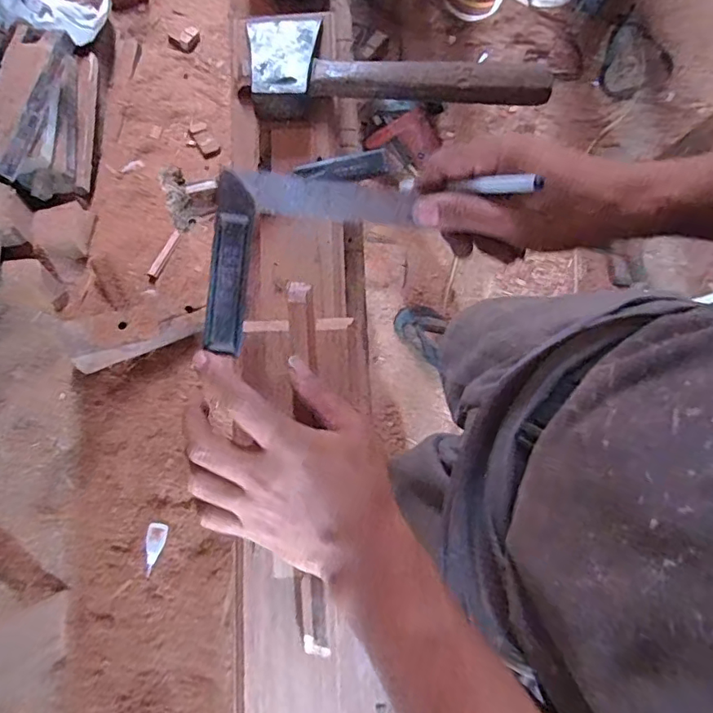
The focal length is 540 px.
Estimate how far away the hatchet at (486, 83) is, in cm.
49.6
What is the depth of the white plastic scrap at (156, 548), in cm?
94.7
